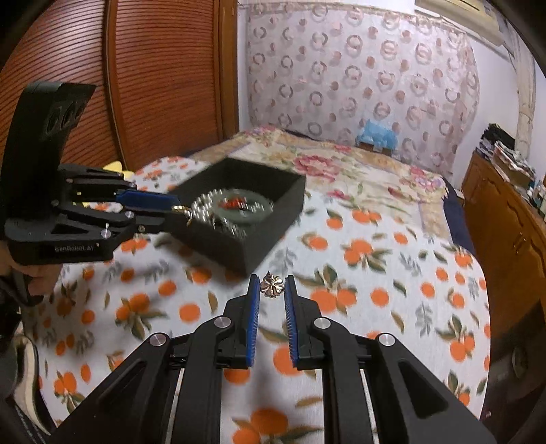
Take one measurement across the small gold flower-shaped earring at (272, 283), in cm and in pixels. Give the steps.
Physical size ≈ 1.4 cm
Edges: (267, 297), (276, 275)
Size in the image = √((276 − 267)² + (297 − 275)²) = 24 px
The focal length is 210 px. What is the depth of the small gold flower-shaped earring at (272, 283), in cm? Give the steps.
Depth = focal length × physical size ÷ size in the image = 210 × 1.4 ÷ 24 = 12.2 cm
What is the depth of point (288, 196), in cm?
21.3
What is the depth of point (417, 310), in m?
0.165
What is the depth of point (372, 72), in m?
1.297
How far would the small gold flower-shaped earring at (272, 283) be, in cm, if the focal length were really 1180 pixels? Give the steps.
Depth = focal length × physical size ÷ size in the image = 1180 × 1.4 ÷ 24 = 68.8 cm
